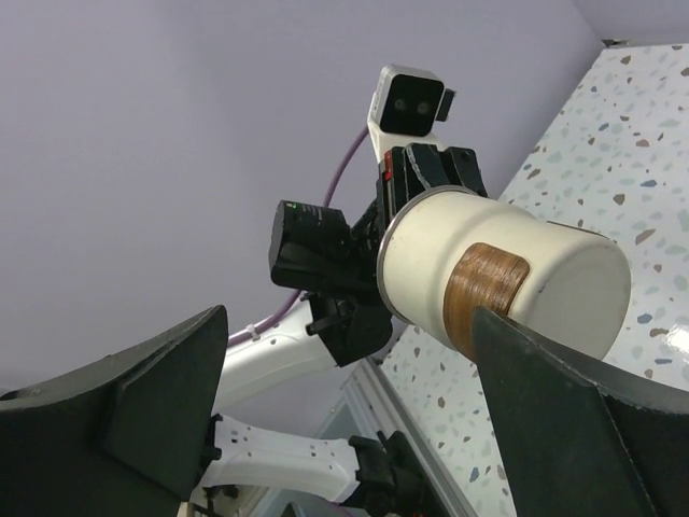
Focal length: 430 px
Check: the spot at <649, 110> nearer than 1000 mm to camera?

Yes.

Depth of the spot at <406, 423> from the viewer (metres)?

About 0.711 m.

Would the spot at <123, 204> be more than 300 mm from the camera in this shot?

Yes.

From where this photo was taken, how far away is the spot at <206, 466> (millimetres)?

About 438 mm.

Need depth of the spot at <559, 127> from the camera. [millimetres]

About 734 mm.

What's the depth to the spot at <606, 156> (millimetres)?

About 631 mm.

